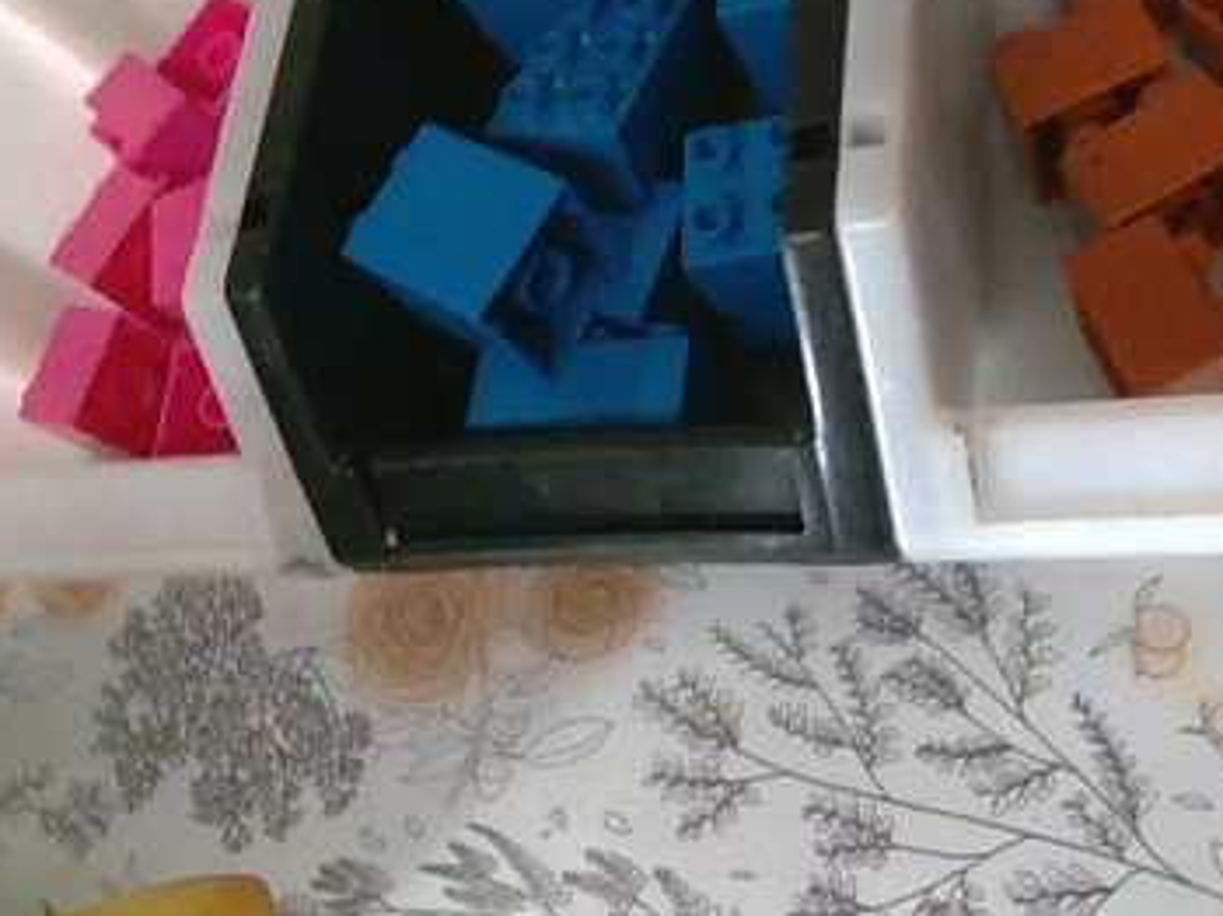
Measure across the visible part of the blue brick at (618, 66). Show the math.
Actual size ≈ 3.7 cm
Endpoints: (550, 23), (695, 114)
Size in pixels = √((695 - 550)² + (114 - 23)²) = 171 px
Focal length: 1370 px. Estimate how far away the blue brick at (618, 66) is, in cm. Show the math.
Distance = focal length · actual size / size in pixels = 1370 · 3.7 / 171 = 29.6 cm
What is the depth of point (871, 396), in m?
0.231
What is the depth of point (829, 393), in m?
0.233
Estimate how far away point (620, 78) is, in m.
0.284
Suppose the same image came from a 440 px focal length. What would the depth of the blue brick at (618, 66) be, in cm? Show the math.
Distance = focal length · actual size / size in pixels = 440 · 3.7 / 171 = 9.5 cm
